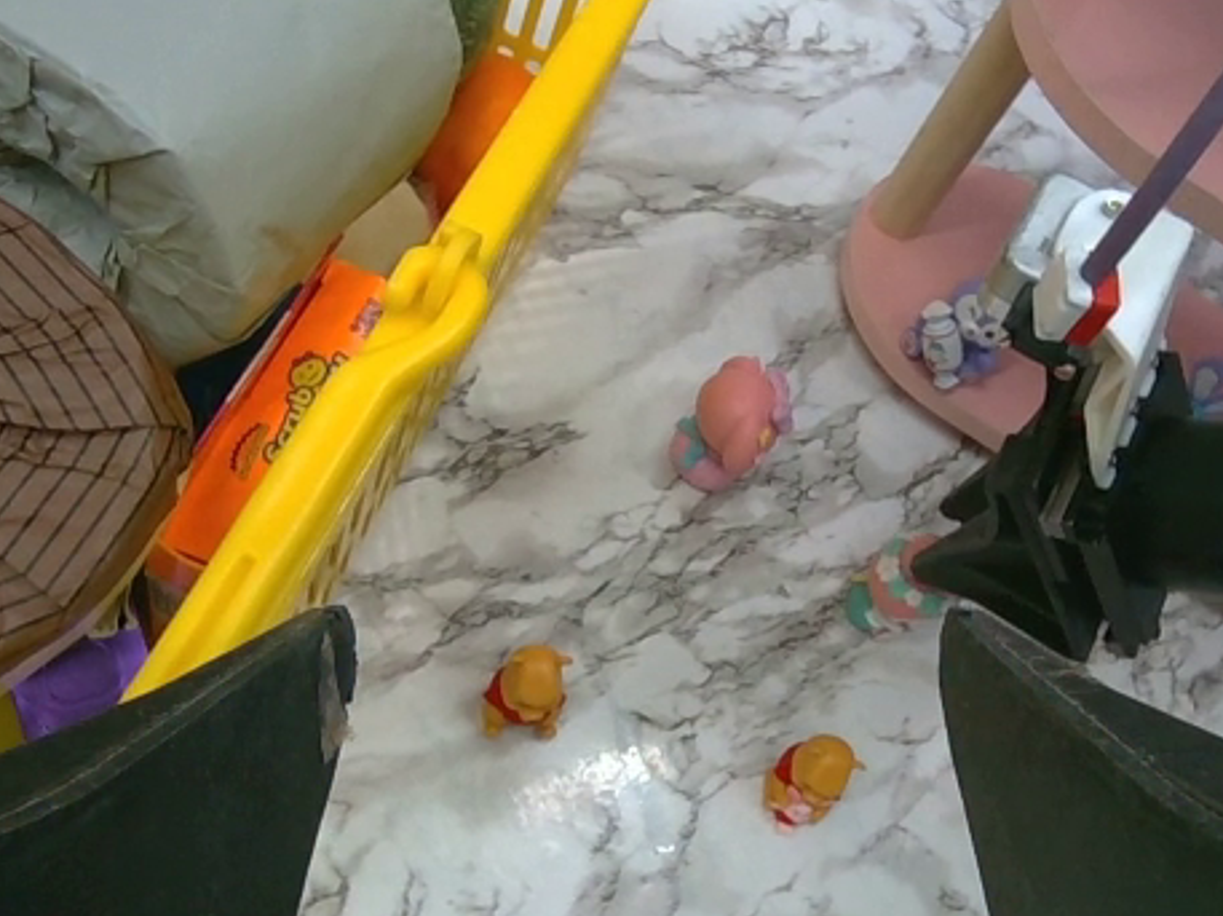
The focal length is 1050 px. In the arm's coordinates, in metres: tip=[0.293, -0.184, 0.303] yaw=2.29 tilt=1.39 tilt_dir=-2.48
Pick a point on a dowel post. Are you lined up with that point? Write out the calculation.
Dowel post: at (967, 121)
Going straight down, the gripper lands at: (454, 908)
Error right in the image ≈ 0.195 m
Error up in the image ≈ 0.341 m
Image right, in the arm's axes = (cos(yaw), sin(yaw)) = (cos(2.29), sin(2.29)) = (-0.659, 0.752)
Image up, in the arm's axes = (-sin(yaw), cos(yaw)) = (-0.752, -0.659)
Move = error right × image right + error up × image up = 0.195 × (-0.659, 0.752) + 0.341 × (-0.752, -0.659) = (-0.385, -0.078) m
Goal = tip + move = (0.293, -0.184) + (-0.385, -0.078) = (-0.092, -0.262) m
Distance to move = √((-0.385)² + (-0.078)²) = 0.393 m
Lined up (within 0.02 m)? 0.393 ≥ 0.02, so no
